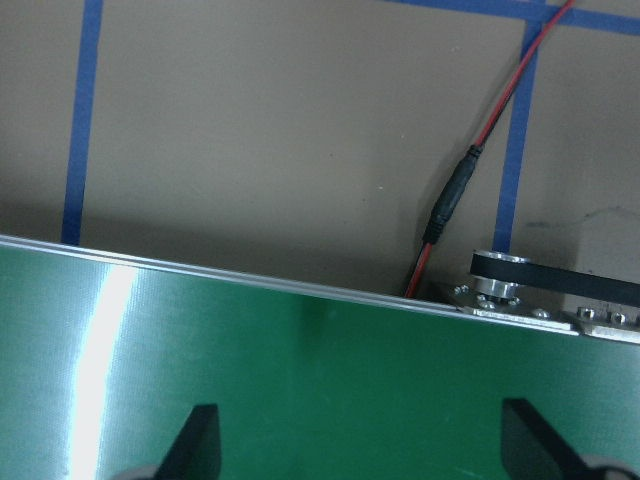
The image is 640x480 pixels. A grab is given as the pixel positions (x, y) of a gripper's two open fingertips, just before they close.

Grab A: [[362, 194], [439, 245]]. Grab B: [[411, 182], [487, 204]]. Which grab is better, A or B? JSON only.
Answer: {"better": "B", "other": "blocked"}

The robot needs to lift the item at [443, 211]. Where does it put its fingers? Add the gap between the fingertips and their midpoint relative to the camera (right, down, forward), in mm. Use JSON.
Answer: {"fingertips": [[424, 178], [476, 204]], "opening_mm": 34, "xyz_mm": [71, -26, 262]}

